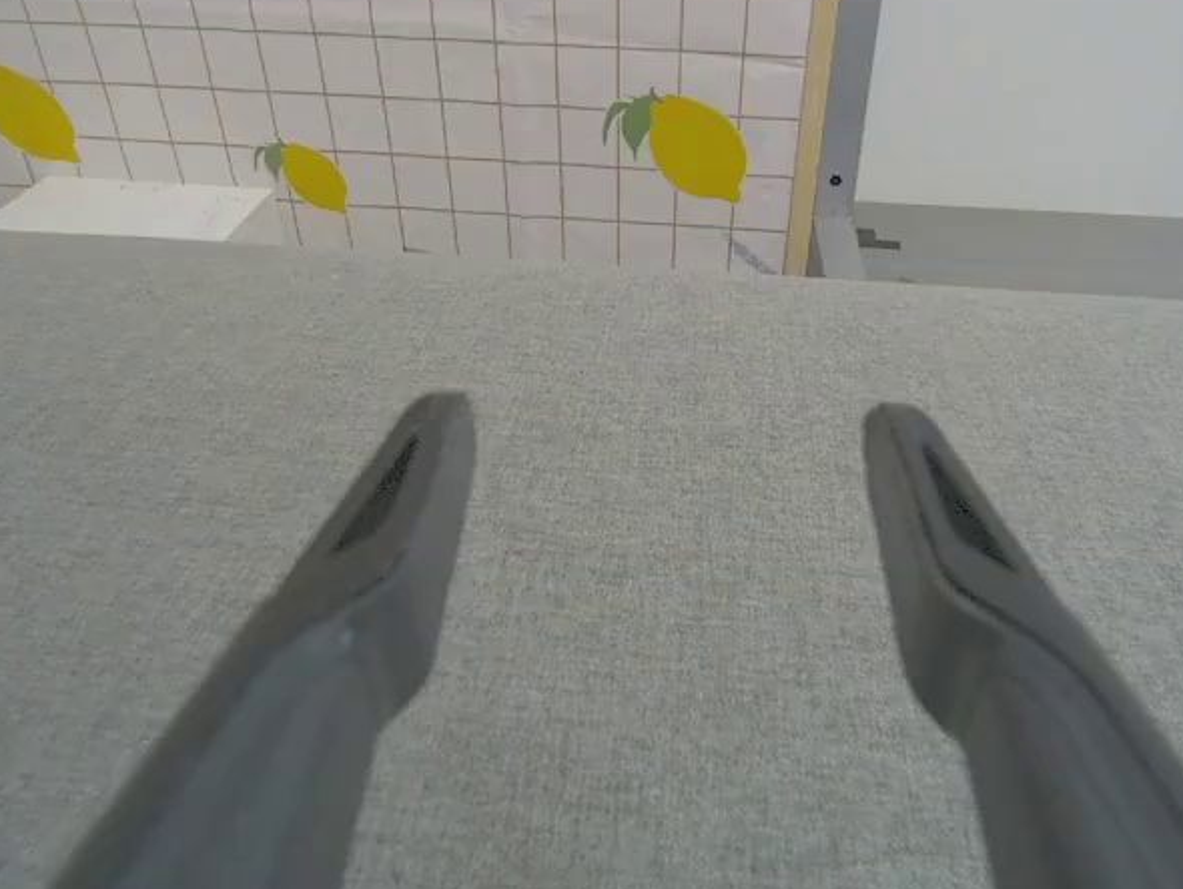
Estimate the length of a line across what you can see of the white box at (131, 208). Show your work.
Real span ≈ 23.8 cm
Edge pixels: (8, 203), (278, 216)
Span in pixels = √((278 - 8)² + (216 - 203)²) = 270 px
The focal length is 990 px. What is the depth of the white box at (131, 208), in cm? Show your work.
Depth = focal length × real span / span in pixels = 990 × 23.8 / 270 = 87.3 cm
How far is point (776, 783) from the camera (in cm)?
16.1
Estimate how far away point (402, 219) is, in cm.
85.9
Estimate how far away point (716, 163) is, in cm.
79.6
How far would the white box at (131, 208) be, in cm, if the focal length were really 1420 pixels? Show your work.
Depth = focal length × real span / span in pixels = 1420 × 23.8 / 270 = 125.2 cm
